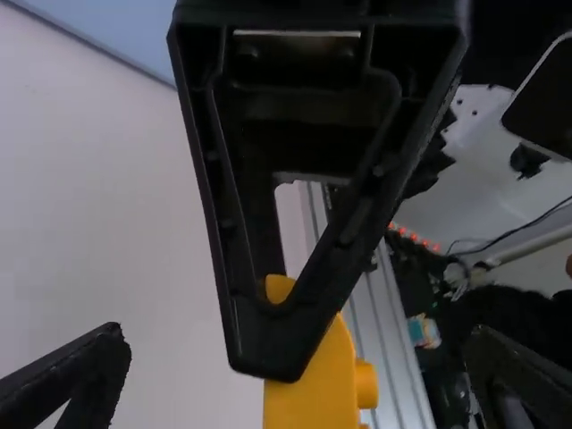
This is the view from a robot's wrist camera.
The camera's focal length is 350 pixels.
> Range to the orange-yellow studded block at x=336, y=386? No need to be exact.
0.07m
